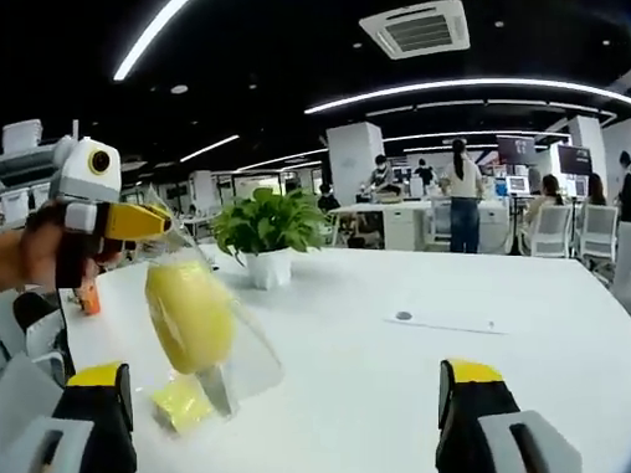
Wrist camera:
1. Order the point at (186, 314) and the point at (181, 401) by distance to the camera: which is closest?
The point at (186, 314).
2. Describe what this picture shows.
A gripper's-eye view of a white table in a busy open-plan office, with a clear bag holding something yellow held up on the left, a leafy plant in a white pot, and people standing and sitting at desks in the background.
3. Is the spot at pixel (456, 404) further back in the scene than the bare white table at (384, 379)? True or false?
False.
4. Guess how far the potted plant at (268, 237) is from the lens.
Roughly 777 mm.
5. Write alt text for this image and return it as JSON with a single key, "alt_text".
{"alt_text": "Wide-angle view over a white table with a potted plant and a clear bag with yellow contents, with office workers in the background under a dark ceiling with strip lights."}
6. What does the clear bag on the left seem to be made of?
It seems to be made of thin, see-through plastic.
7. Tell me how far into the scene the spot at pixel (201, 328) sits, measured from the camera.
Roughly 141 mm.
